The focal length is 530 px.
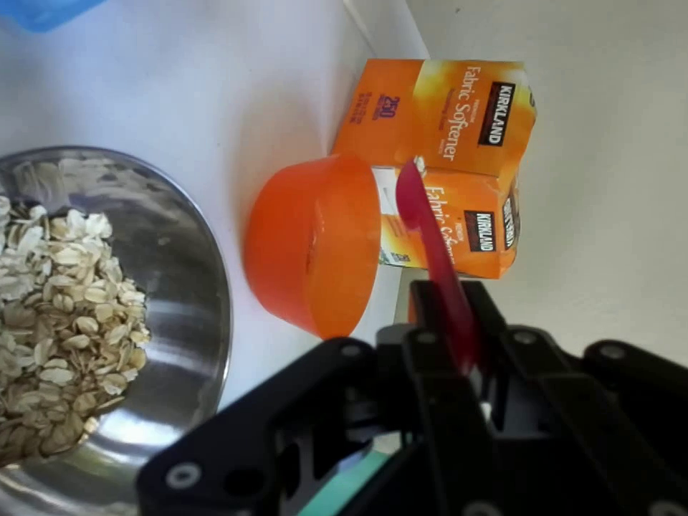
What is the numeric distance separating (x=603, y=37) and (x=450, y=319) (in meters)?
0.626

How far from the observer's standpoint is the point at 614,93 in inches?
24.27

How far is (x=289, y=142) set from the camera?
342 mm

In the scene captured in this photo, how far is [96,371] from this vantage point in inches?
7.38

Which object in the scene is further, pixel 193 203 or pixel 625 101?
pixel 625 101

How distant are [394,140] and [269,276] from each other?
149 mm

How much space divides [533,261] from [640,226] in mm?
120

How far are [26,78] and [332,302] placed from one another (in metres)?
0.232

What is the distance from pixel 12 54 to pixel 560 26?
64.3 cm

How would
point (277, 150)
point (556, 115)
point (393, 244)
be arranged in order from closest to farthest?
point (277, 150)
point (393, 244)
point (556, 115)

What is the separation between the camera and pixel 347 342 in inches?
4.79

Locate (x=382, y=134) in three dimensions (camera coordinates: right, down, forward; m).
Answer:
(0.028, -0.091, 0.387)

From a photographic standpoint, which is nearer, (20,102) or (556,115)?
(20,102)

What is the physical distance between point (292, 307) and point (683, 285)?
0.479 meters

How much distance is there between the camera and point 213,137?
273mm

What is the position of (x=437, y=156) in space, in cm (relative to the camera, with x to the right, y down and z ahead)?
(6.5, -7.0, 36.5)

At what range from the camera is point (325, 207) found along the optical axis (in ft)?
1.211

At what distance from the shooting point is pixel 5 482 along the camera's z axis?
17.1cm

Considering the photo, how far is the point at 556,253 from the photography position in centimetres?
62.1

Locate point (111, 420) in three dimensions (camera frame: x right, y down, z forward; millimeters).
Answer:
(-86, 60, 195)

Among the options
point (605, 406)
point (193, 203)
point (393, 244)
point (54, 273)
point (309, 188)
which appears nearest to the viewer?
point (605, 406)

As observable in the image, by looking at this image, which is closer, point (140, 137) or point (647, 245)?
point (140, 137)

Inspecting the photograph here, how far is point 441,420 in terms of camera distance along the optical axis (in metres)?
0.090
